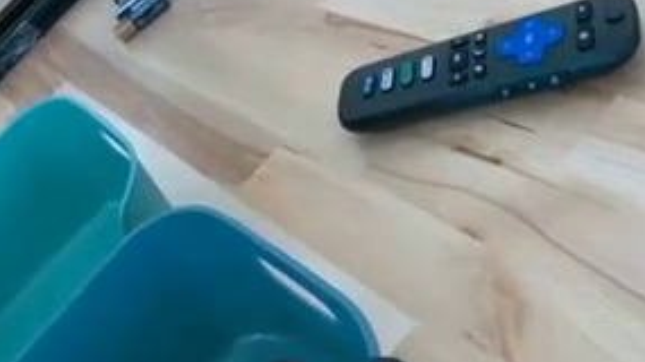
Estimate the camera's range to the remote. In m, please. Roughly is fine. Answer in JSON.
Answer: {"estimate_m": 0.32}
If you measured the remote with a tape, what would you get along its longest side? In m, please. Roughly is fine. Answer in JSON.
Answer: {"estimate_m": 0.14}
